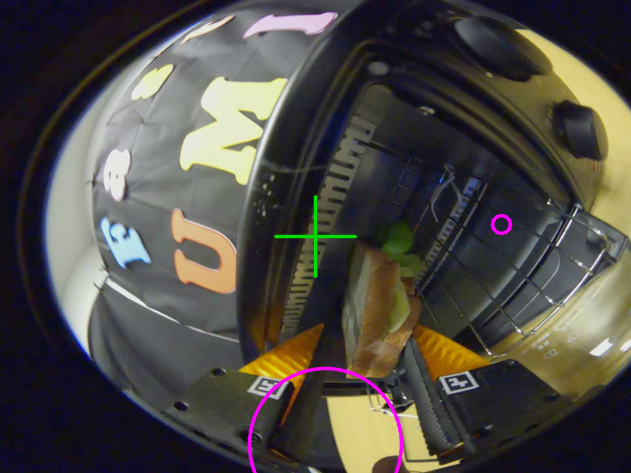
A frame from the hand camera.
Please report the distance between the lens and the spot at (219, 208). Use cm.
Depth: 61.5 cm.
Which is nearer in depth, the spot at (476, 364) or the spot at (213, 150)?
Looks like the spot at (476, 364).
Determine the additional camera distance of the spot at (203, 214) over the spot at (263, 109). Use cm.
I'd say 15.7 cm.
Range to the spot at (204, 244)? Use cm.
Roughly 67.4 cm from the viewpoint.
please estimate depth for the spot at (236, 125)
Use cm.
The camera is 50.7 cm from the spot at (236, 125).
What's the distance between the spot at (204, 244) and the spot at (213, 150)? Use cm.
They're about 34.5 cm apart.
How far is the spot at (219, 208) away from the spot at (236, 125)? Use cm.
Looks like 28.6 cm.
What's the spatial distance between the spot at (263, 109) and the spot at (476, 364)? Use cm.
Estimated: 66.1 cm.
